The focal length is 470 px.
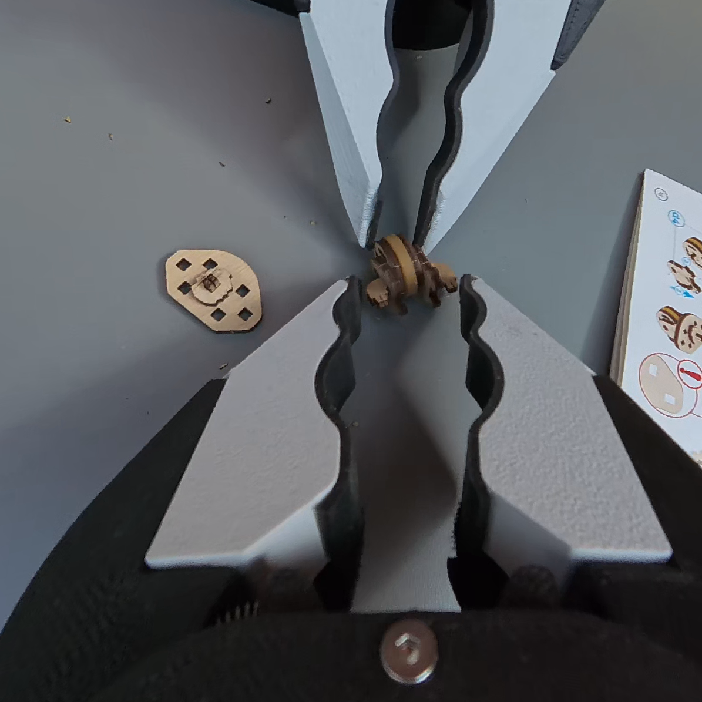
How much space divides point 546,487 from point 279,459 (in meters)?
0.04

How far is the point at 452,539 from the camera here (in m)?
0.14

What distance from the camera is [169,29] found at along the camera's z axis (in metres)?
0.18

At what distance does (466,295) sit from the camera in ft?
0.40

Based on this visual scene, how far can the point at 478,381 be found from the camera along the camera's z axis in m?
0.10

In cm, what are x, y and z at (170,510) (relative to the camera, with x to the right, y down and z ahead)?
(-2.5, 2.3, 7.5)

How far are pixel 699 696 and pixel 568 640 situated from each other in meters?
0.01

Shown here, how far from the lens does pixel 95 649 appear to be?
61 millimetres

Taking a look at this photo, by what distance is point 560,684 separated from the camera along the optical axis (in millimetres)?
47

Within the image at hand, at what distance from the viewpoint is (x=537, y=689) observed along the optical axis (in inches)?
1.86

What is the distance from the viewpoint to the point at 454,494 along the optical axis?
14.3cm

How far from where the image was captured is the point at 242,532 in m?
0.07

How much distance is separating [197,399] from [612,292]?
0.15 m

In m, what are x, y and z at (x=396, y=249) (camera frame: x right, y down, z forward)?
(0.015, -0.031, 0.140)

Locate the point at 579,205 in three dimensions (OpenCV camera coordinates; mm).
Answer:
(92, -58, 173)
